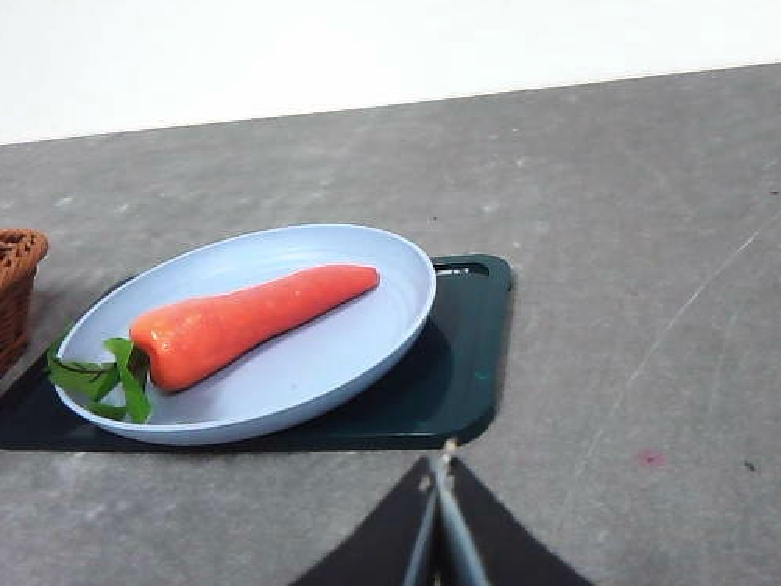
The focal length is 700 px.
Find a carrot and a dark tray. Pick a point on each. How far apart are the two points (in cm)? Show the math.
Carrot: pixel (192, 337), depth ≈ 34.2 cm
Dark tray: pixel (437, 396), depth ≈ 33.0 cm
Offset across the image ≈ 12.2 cm
Depth offset = 34.2 − 33.0 = 1.2 cm
Distance = √(offset across the image² + depth offset²) = √(12.2² + 1.2²) = 12.3 cm
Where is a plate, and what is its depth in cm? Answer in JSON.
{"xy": [317, 365], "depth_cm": 35.9}
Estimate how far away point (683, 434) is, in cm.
29.2
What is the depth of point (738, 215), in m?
0.434
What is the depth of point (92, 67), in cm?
78.0
